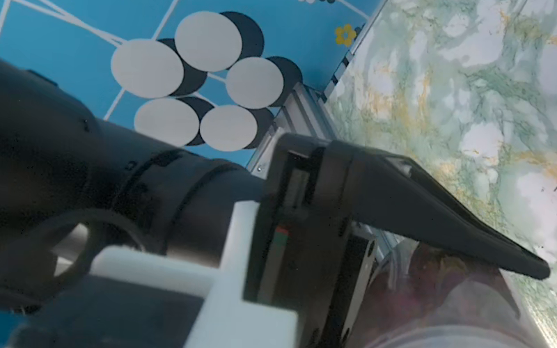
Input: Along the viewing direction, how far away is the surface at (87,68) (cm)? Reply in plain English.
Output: In this image, the depth of the surface at (87,68) is roughly 67.0 cm.
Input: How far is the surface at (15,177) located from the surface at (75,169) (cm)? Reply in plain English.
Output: distance from the surface at (15,177) to the surface at (75,169) is roughly 2.0 cm
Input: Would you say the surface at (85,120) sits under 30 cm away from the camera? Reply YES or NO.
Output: YES
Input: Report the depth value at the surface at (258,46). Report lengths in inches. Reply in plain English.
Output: The surface at (258,46) appears at a camera distance of 26.9 in.
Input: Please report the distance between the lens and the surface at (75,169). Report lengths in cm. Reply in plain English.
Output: The surface at (75,169) sits 18.8 cm from the camera.
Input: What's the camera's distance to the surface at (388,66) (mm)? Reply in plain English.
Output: Relative to the camera, the surface at (388,66) sits at a depth of 537 mm.
